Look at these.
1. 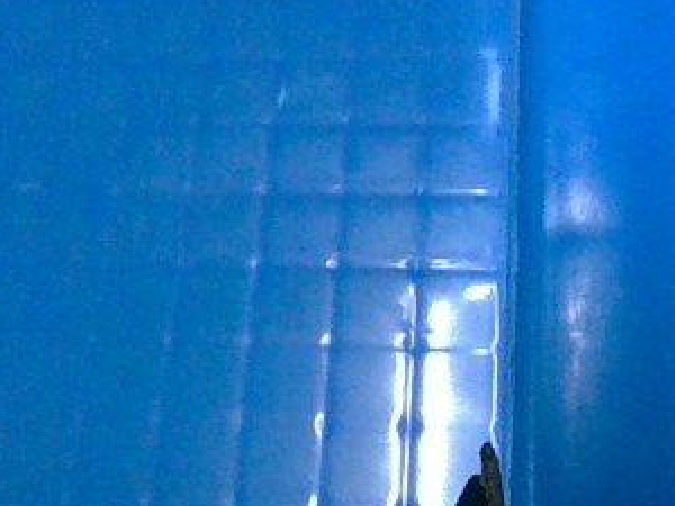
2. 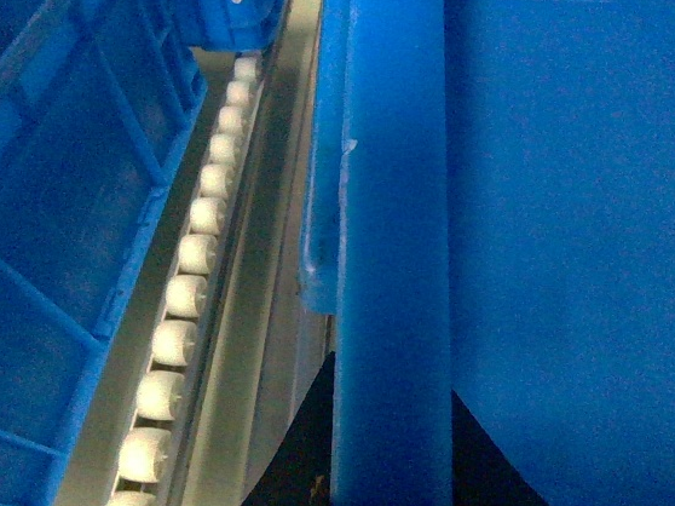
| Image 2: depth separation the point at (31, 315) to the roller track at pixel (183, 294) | 96 millimeters. |
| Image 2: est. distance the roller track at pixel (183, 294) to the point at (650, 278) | 281 millimeters. |
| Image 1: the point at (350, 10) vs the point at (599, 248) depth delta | 198 millimeters. |
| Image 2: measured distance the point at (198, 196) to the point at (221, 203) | 23 millimeters. |
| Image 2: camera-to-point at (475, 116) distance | 256 millimeters. |
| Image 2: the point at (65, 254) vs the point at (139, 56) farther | The point at (139, 56). |
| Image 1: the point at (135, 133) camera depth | 251 millimeters. |
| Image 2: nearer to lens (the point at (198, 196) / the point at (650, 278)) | The point at (650, 278). |
